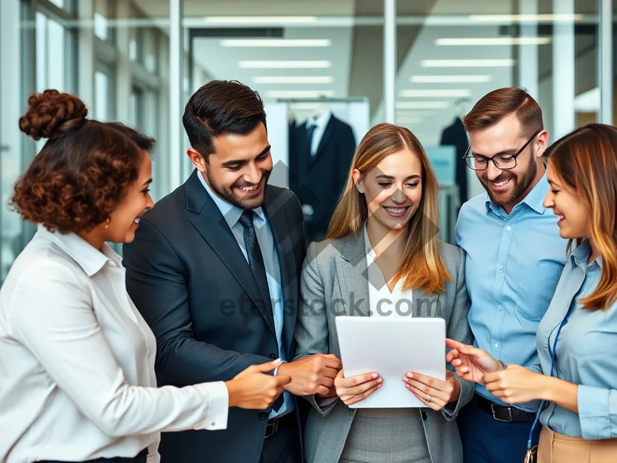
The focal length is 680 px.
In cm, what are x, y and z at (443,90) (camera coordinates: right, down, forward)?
(97, -102, 489)

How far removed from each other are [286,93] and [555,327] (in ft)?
11.4

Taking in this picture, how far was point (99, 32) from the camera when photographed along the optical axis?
5195mm

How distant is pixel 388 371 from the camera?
1968 millimetres

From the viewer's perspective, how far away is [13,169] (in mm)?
4711

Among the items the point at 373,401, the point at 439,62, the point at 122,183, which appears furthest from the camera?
the point at 439,62

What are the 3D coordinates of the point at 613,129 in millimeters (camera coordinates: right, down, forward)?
(790, -264, 1744)

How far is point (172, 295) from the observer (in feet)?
6.90

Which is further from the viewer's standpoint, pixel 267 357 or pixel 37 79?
pixel 37 79

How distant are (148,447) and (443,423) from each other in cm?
91

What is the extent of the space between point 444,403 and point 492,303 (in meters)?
0.40

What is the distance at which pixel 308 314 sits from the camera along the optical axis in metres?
2.24

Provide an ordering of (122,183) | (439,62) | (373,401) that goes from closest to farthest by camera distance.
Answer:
(122,183)
(373,401)
(439,62)

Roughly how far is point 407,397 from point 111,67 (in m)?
4.20

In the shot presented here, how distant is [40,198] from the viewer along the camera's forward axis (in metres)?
1.53

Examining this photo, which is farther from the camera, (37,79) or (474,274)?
(37,79)

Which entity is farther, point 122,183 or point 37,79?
point 37,79

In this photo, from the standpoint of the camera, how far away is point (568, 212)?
1.76 metres

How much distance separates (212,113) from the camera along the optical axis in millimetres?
2189

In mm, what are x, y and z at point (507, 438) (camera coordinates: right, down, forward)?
(630, 655, 2145)

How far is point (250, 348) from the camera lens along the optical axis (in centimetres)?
216

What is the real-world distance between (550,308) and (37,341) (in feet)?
4.38

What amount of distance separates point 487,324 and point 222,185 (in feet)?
3.17
